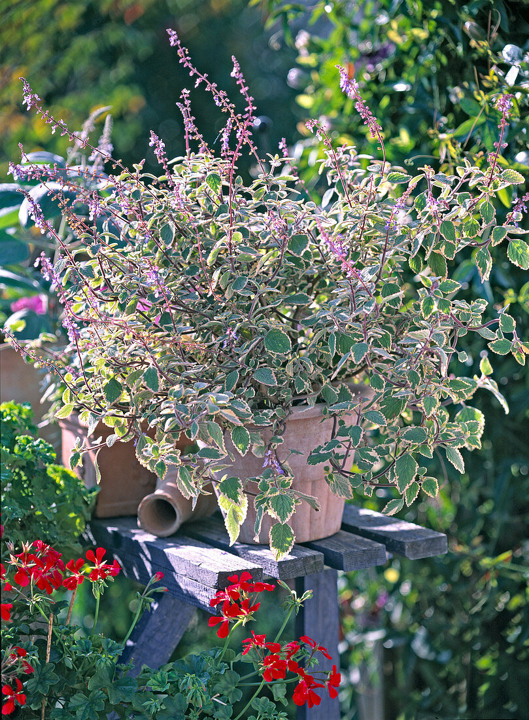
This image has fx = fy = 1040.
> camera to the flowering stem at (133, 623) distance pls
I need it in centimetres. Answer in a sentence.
The estimated depth of the flowering stem at (133, 623) from the camera is 159.7cm.
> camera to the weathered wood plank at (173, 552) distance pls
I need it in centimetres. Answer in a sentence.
The estimated depth of the weathered wood plank at (173, 552) from the camera is 170.4cm.
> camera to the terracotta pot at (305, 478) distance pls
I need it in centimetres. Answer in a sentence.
The estimated depth of the terracotta pot at (305, 478) from the camera is 166.6cm.
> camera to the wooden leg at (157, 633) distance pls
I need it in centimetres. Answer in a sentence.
The estimated depth of the wooden leg at (157, 633) from the camera is 177.5cm.
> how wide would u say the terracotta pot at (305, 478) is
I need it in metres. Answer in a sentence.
Edge to edge, the terracotta pot at (305, 478) spans 0.231m.
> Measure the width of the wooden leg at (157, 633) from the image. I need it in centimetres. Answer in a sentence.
The true width of the wooden leg at (157, 633) is 7.8cm.
